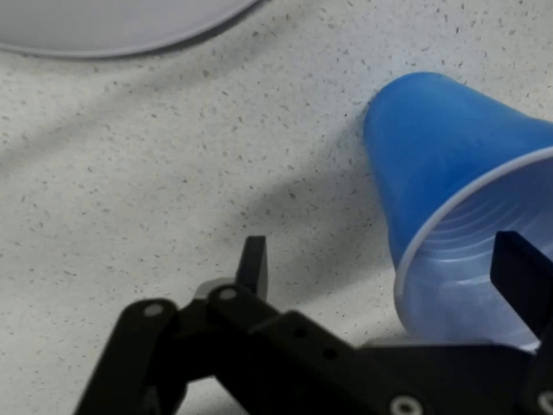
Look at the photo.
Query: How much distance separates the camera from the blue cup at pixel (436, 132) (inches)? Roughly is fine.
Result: 6
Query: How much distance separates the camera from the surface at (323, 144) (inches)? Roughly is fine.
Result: 9
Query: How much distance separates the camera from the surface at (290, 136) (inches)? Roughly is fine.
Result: 9
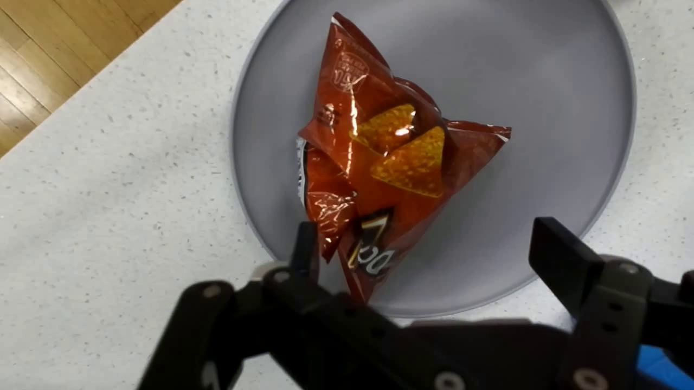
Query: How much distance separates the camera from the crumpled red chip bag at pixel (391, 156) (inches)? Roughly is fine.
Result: 8
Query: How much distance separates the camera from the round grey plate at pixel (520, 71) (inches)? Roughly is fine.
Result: 10
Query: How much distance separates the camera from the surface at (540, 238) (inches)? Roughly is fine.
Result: 6
